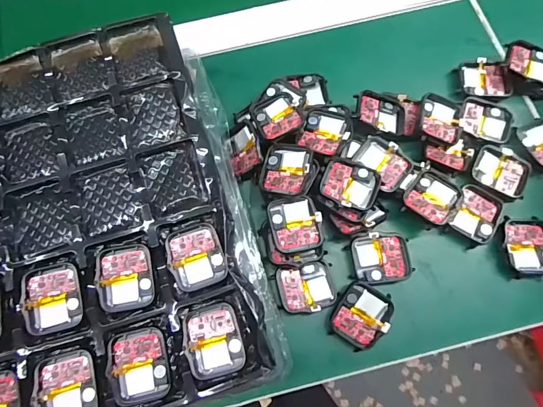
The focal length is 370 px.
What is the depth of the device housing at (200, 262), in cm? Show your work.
Opposite edges: (184, 230), (205, 288)
Actual size ≈ 4.3 cm
Size in pixels = √((205 − 184)² + (288 − 230)²) = 62 px
Distance = focal length × actual size ÷ size in pixels = 370 × 4.3 ÷ 62 = 25.7 cm
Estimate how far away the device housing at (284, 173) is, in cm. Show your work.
Opposite edges: (260, 171), (317, 171)
Actual size ≈ 4.4 cm
Size in pixels = 317 − 260 = 57 px
Distance = focal length × actual size ÷ size in pixels = 370 × 4.4 ÷ 57 = 28.6 cm
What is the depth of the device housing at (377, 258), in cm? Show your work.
Opposite edges: (352, 259), (410, 259)
Actual size ≈ 4.5 cm
Size in pixels = 410 − 352 = 58 px
Distance = focal length × actual size ÷ size in pixels = 370 × 4.5 ÷ 58 = 28.7 cm
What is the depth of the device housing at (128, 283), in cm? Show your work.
Opposite edges: (125, 247), (125, 311)
Actual size ≈ 4.4 cm
Size in pixels = 311 − 247 = 64 px
Distance = focal length × actual size ÷ size in pixels = 370 × 4.4 ÷ 64 = 25.4 cm
